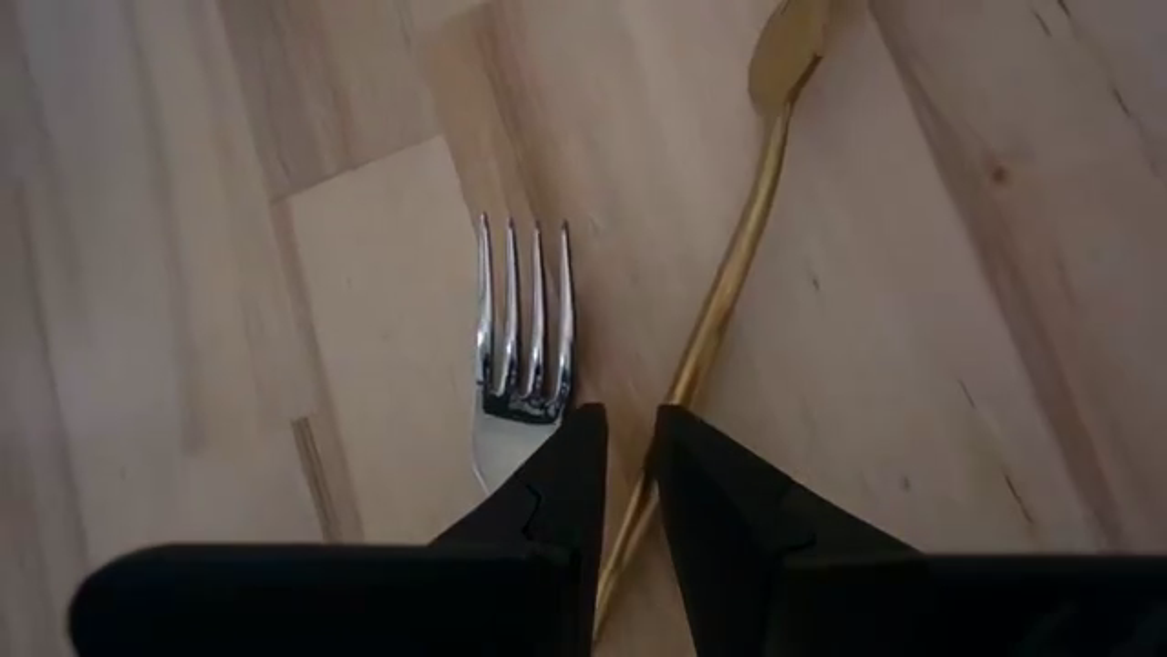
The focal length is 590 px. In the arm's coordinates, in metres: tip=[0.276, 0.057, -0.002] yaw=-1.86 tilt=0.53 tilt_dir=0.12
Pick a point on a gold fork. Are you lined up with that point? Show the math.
Gold fork: pixel (732, 274)
Going straight down, the gripper lands at: (649, 435)
Gap right in the picture ~ 0.018 m
Gap up in the picture ~ 0.032 m
Picture right, in the arm's axes = (cos(yaw), sin(yaw)) = (cos(-1.86), sin(-1.86)) = (-0.285, -0.958)
Picture up, in the arm's axes = (-sin(yaw), cos(yaw)) = (0.958, -0.285)
Move = gap right * picture right + gap up * picture up = 0.018 * (-0.285, -0.958) + 0.032 * (0.958, -0.285) = (0.026, -0.026) m
Goal = tip + move = (0.276, 0.057) + (0.026, -0.026) = (0.302, 0.031) m
Length of the move = sqrt(0.026**2 + (-0.026)**2) = 0.037 m
Lined up (within 0.02 m)? 0.037 >= 0.02, so no
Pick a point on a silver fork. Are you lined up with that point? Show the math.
Silver fork: pixel (522, 406)
Going straight down, the gripper lands at: (649, 435)
Gap right in the picture ~ -0.026 m
Gap up in the picture ~ 0.006 m
Picture right, in the arm's axes = (cos(yaw), sin(yaw)) = (cos(-1.86), sin(-1.86)) = (-0.285, -0.958)
Picture up, in the arm's axes = (-sin(yaw), cos(yaw)) = (0.958, -0.285)
Move = gap right * picture right + gap up * picture up = -0.026 * (-0.285, -0.958) + 0.006 * (0.958, -0.285) = (0.013, 0.023) m
Goal = tip + move = (0.276, 0.057) + (0.013, 0.023) = (0.289, 0.080) m
Length of the move = sqrt(0.013**2 + 0.023**2) = 0.026 m
Lined up (within 0.02 m)? 0.026 >= 0.02, so no
